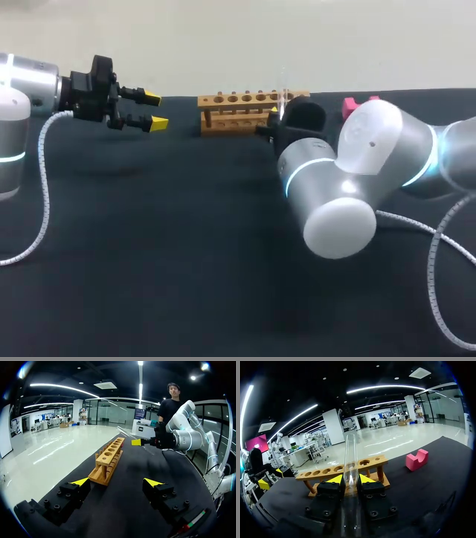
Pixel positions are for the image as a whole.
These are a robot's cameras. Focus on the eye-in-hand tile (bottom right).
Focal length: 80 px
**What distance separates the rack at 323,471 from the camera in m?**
0.17 m

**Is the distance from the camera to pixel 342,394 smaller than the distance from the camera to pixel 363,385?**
No

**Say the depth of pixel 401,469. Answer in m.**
0.21 m

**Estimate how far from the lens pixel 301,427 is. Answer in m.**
4.74 m

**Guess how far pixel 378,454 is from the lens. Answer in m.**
2.17 m

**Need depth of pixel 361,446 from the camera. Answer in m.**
3.21 m

